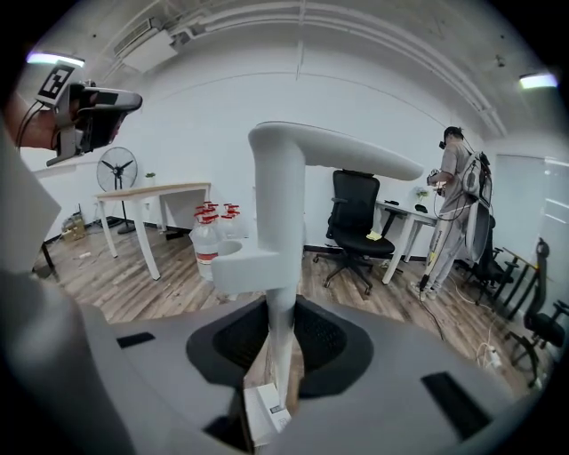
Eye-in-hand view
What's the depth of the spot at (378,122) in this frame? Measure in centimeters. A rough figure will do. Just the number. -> 108
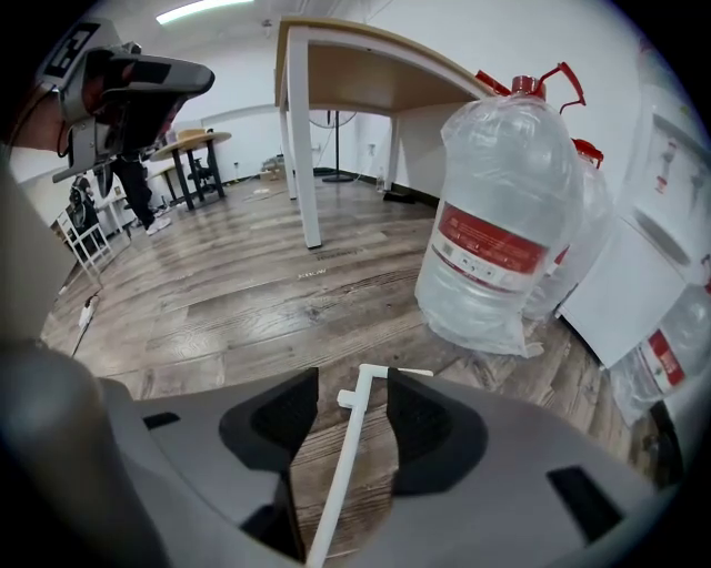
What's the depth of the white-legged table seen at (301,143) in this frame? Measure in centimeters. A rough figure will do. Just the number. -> 37
